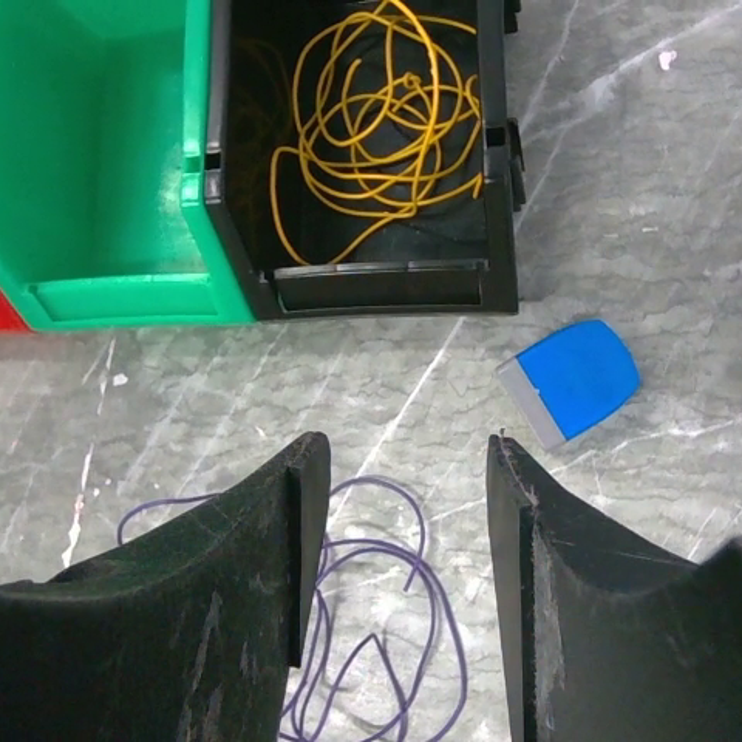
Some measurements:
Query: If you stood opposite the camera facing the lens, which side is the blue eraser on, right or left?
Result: Left.
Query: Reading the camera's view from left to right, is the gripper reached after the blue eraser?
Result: No.
